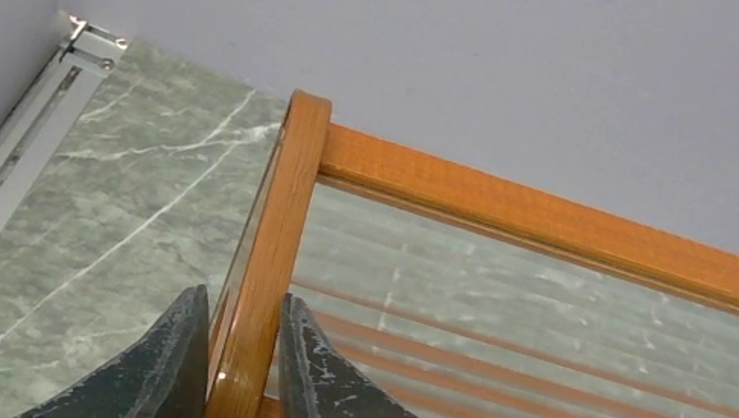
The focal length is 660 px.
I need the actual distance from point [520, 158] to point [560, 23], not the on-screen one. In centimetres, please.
roughly 13.4 centimetres
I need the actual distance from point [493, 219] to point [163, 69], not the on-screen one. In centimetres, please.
roughly 43.1 centimetres
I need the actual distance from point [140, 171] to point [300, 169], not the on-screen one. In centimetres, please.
roughly 36.2 centimetres
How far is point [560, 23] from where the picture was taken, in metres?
Estimated at 0.463 metres.
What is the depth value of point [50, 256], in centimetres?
The camera is 43.6 centimetres from point [50, 256].
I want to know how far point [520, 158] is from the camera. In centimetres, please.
I'd say 56.8 centimetres.
